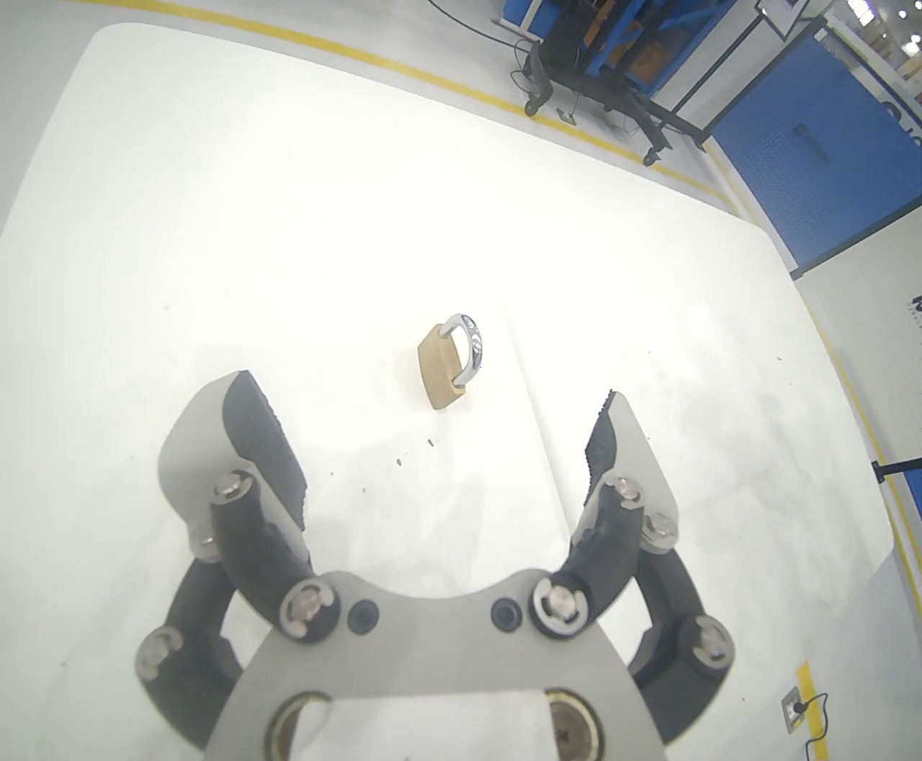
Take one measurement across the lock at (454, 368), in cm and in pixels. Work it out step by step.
Actual span: about 4.1 cm
Opposite edges: (440, 324), (463, 393)
Span in pixels = sqrt((463 - 440)^2 + (393 - 324)^2) = 73 px
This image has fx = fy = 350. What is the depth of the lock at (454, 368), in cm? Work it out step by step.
Depth = focal length * actual span / span in pixels = 350 * 4.1 / 73 = 19.7 cm
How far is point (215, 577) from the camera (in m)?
0.077
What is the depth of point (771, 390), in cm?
42.0
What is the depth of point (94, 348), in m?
0.154
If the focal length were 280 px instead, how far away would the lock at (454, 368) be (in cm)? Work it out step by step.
Depth = focal length * actual span / span in pixels = 280 * 4.1 / 73 = 15.7 cm
